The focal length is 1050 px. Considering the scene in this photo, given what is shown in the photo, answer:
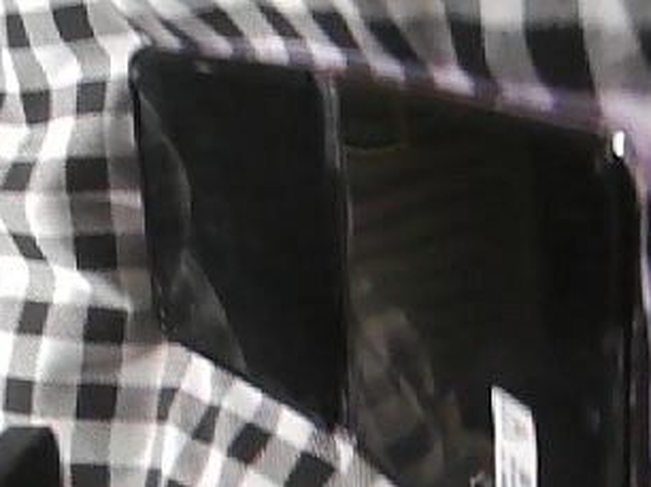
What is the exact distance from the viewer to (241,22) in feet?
0.69

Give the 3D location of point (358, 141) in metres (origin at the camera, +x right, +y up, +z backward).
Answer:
(0.006, 0.018, -0.180)

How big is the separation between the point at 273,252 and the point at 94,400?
84 mm

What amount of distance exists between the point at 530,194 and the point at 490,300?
0.02m

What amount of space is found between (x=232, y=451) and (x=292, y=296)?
0.05 m

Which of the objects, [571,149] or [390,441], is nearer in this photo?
[571,149]

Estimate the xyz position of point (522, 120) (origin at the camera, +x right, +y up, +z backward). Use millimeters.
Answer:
(26, 17, -139)

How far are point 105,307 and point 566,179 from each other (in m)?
0.17

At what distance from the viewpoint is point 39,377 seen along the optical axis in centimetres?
27.7

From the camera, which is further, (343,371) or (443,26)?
(343,371)

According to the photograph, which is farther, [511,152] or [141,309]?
[141,309]

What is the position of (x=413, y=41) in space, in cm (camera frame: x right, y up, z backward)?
(1.4, 3.1, -16.0)

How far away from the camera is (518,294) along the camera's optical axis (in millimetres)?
148

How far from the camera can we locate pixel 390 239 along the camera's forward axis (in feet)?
0.58

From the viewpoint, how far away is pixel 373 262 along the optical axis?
18.4cm

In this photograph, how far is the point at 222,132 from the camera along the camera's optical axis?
22.4 cm

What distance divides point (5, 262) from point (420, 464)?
0.15 m

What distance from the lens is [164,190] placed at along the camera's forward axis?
0.833 ft

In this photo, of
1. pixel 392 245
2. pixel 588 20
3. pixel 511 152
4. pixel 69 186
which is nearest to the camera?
pixel 588 20

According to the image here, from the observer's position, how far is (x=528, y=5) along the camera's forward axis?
129mm

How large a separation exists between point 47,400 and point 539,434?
163mm

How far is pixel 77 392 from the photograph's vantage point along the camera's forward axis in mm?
273

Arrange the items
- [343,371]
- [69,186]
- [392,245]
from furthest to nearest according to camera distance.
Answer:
[69,186] > [343,371] > [392,245]
